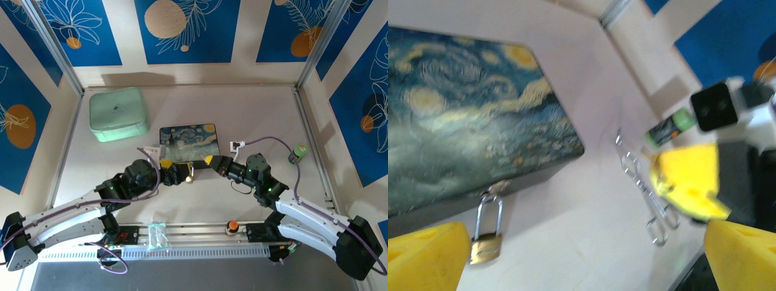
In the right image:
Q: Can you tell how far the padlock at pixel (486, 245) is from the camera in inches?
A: 9.3 inches
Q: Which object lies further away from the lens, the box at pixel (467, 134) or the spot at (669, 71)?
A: The spot at (669, 71)
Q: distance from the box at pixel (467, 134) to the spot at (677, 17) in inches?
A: 27.6 inches
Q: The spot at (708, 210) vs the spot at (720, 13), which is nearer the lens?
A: The spot at (708, 210)
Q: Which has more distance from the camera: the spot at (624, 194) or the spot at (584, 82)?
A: The spot at (584, 82)
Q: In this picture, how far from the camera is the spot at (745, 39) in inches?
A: 22.9 inches
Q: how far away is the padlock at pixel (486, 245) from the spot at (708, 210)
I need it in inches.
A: 8.1 inches
